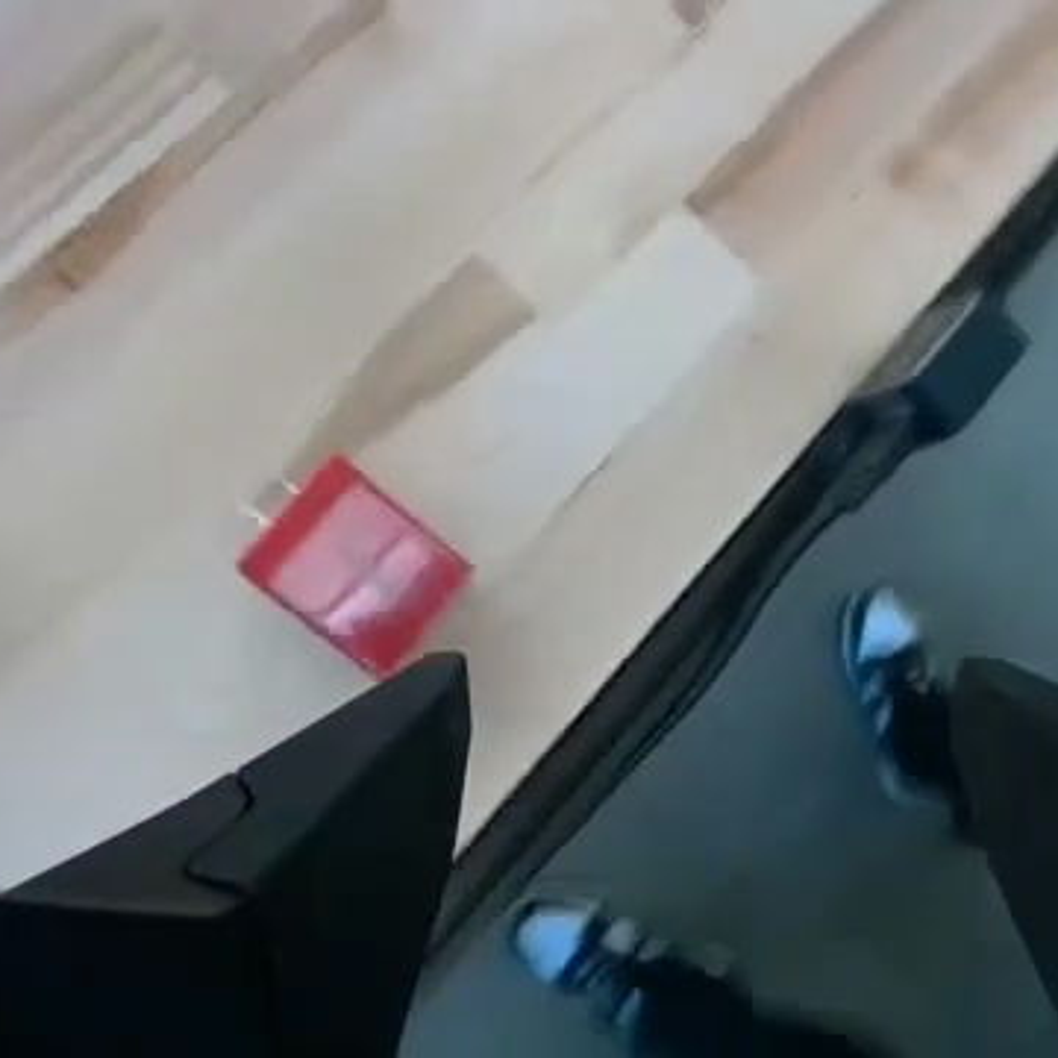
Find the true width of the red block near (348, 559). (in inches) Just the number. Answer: 2.2
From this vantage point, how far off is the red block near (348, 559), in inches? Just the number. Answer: 11.2
